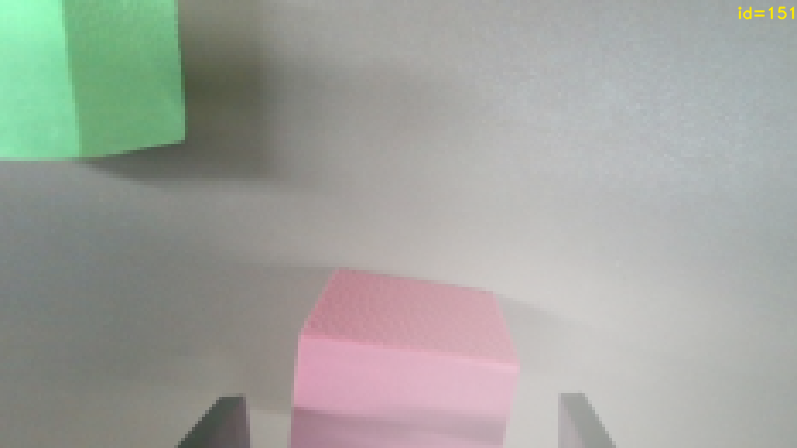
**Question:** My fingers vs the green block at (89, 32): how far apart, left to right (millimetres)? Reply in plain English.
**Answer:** Relative to the jaws, the side-to-side position of the green block at (89, 32) is 77 millimeters to the left.

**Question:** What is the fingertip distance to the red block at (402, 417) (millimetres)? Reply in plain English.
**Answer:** Straight-line range from the fingertips to the red block at (402, 417): 19 millimeters.

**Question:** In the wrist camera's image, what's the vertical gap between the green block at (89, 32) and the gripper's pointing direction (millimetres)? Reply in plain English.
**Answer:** For the arm to point straight at the green block at (89, 32), its up/down shift in the gripper's own frame is 107 millimeters up.

